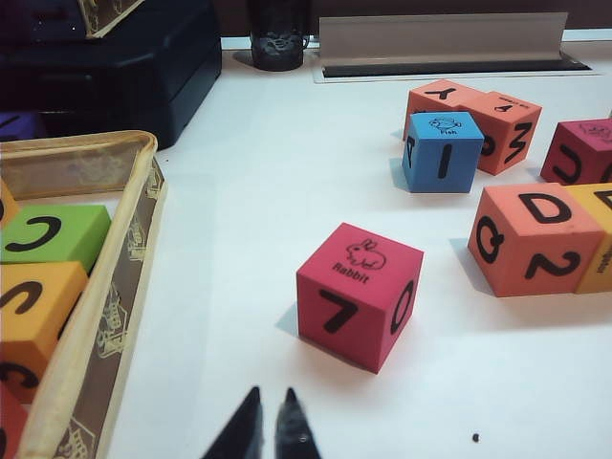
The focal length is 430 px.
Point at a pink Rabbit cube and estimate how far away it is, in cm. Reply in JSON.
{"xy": [360, 295], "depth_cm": 20.9}
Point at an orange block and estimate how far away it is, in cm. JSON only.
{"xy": [531, 240], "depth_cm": 24.6}
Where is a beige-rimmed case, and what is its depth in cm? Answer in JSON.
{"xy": [97, 316], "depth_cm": 20.4}
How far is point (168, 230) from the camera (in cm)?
33.0
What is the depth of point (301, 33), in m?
0.613
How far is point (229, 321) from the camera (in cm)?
26.1
